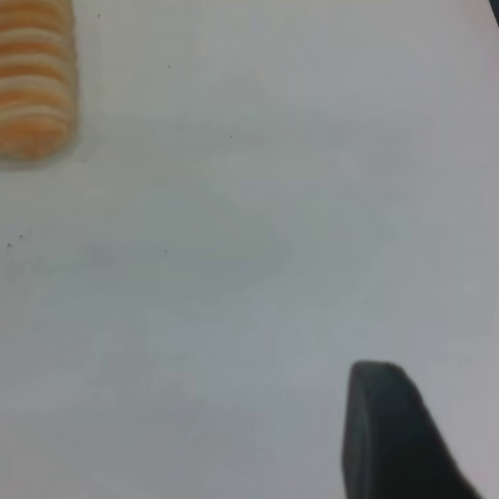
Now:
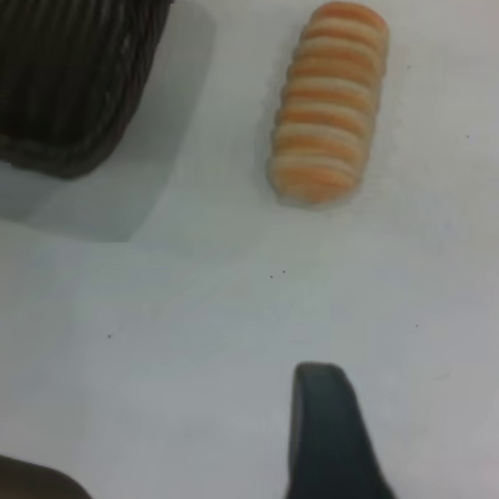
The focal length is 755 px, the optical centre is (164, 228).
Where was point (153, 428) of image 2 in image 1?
out of view
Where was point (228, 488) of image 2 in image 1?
[10, 471]
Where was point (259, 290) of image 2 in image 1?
[0, 260]
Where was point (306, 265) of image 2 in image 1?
[43, 223]
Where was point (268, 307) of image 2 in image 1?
[13, 275]
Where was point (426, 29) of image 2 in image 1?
out of view
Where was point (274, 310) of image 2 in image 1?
[20, 275]
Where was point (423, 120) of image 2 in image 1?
[123, 61]
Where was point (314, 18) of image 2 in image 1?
out of view
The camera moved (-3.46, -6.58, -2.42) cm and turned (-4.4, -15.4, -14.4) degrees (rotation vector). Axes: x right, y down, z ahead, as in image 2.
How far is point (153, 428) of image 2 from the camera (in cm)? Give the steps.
In image 1: out of view, so can't triangulate
Depth by eye: about 46.6 cm
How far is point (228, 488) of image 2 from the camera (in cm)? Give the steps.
In image 1: (10, 471)
Lens distortion: small
Corrected for the turn = (10, 471) rotated by (4.4, 15.4, 14.4) degrees = (168, 384)
Parallax in y = 384 - 488 = -104 px
Pixels from centre = 384 - 228 = 156 px
Depth = (focal length * move down - pixels from centre * move ahead) / parallax = (755 * (-6.58) - 156 * (-2.42)) / (-104) = (-4967.9 - (-377.52)) / (-104) = -4590.38 / (-104) = 44.1 cm
